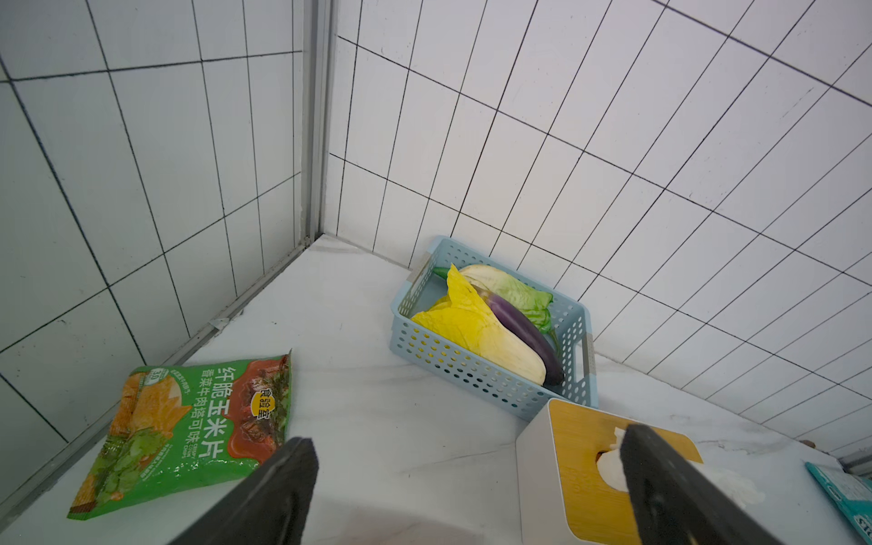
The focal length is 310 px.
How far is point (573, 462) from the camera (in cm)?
31.9
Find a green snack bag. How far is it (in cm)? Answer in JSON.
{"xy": [198, 424], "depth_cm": 28.1}
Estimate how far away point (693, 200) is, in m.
0.443
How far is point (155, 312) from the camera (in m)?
0.343
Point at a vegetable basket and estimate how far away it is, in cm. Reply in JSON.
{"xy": [416, 343], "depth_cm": 41.0}
